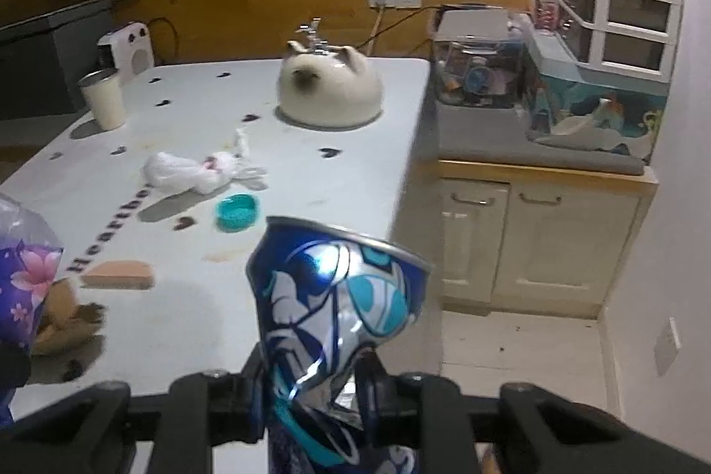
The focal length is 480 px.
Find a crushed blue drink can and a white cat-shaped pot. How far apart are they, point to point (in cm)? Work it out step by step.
Crushed blue drink can: at (334, 293), depth: about 11.4 cm
White cat-shaped pot: at (334, 89), depth: about 69.6 cm
Offset across the image: about 23.3 cm
Depth offset = 69.6 - 11.4 = 58.2 cm
Distance = sqrt(offset across the image^2 + depth offset^2) = sqrt(23.3^2 + 58.2^2) = 62.7 cm
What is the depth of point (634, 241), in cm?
106.7
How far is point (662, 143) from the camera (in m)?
0.91
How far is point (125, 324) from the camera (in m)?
0.46
